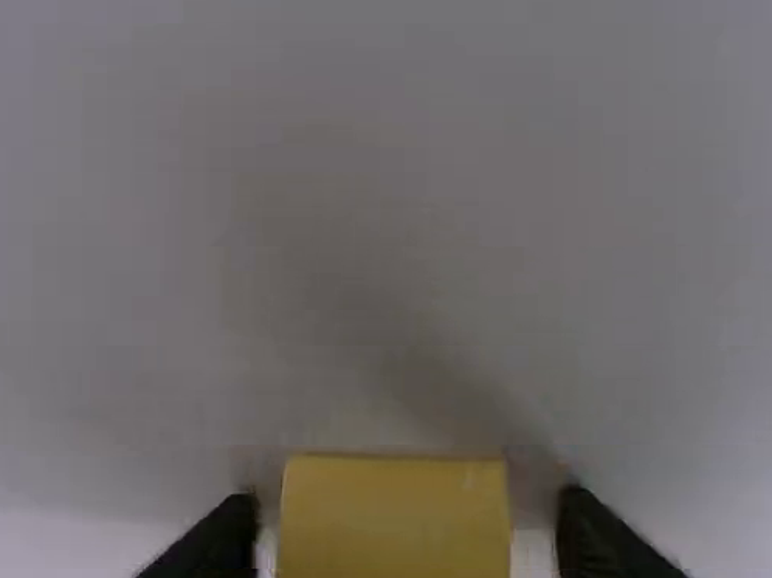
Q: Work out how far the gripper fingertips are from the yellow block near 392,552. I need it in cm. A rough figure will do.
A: 2
